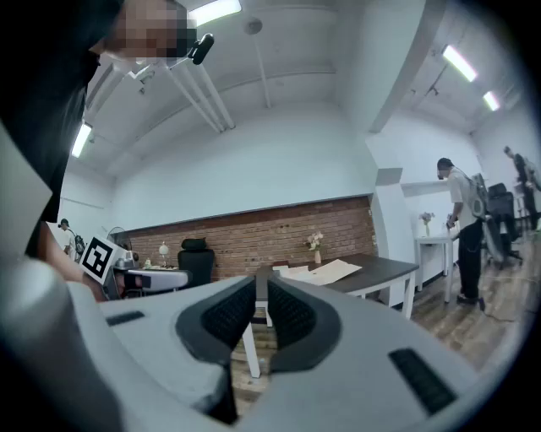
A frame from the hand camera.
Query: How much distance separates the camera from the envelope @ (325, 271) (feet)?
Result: 2.9
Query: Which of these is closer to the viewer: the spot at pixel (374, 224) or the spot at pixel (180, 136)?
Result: spot at pixel (374, 224)
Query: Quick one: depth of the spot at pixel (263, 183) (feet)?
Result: 4.8
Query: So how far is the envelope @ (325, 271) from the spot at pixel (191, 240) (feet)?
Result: 5.0
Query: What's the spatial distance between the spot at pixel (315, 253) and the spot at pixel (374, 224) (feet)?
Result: 2.8
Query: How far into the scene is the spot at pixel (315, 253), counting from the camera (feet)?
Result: 4.2
